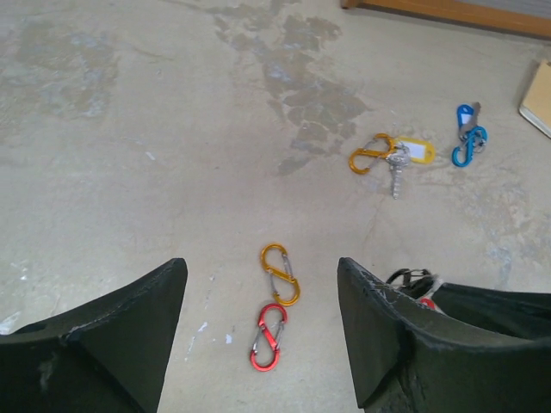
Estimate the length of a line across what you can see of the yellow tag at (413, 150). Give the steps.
True span ≈ 2.2 cm
Opposite edges: (411, 160), (416, 139)
Span in pixels = √((416 - 411)² + (160 - 139)²) = 22 px
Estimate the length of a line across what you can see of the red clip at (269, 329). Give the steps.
True span ≈ 5.1 cm
Opposite edges: (261, 371), (275, 304)
Span in pixels = √((275 - 261)² + (371 - 304)²) = 68 px
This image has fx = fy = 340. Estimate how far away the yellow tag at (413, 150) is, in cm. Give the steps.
Depth = focal length · true span / span in pixels = 340 · 2.2 / 22 = 34.0 cm
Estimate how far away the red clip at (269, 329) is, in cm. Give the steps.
Depth = focal length · true span / span in pixels = 340 · 5.1 / 68 = 25.5 cm
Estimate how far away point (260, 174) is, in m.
0.288
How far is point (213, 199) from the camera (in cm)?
27.4
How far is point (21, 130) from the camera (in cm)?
24.7
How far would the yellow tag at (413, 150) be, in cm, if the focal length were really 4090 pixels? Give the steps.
Depth = focal length · true span / span in pixels = 4090 · 2.2 / 22 = 409.0 cm
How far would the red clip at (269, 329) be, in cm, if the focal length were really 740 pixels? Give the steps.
Depth = focal length · true span / span in pixels = 740 · 5.1 / 68 = 55.5 cm
